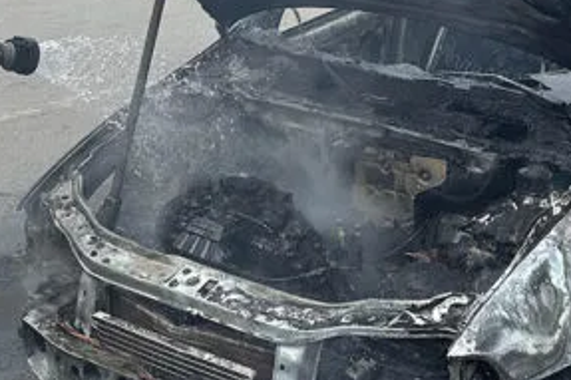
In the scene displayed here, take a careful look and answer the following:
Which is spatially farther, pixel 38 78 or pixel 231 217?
pixel 38 78

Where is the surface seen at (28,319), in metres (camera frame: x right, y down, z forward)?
(-0.65, 0.33, 3.09)

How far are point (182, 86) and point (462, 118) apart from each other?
2.93 ft

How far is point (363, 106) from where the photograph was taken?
351 centimetres

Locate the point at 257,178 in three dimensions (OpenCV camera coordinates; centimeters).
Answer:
(-8, -4, 352)

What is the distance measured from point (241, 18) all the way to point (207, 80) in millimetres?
358

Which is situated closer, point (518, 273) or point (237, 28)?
point (518, 273)

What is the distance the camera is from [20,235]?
4853 millimetres

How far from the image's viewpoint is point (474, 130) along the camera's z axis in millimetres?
3308

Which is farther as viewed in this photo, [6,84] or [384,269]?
[6,84]

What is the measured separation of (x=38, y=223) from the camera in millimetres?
3294

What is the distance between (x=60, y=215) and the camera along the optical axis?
323 cm

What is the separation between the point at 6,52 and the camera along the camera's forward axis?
3.26 meters

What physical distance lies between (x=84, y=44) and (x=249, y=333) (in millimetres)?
5429

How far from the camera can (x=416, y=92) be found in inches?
139

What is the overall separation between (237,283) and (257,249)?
0.42 meters

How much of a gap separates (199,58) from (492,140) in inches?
41.3

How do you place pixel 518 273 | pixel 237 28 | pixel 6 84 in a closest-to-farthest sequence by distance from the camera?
pixel 518 273, pixel 237 28, pixel 6 84

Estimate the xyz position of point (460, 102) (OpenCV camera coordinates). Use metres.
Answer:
(0.50, -0.25, 3.43)

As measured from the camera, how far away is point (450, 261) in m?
3.14

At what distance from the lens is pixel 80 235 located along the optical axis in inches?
123

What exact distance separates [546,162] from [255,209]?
82 cm

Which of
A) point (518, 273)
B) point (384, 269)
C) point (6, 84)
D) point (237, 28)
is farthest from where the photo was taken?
point (6, 84)
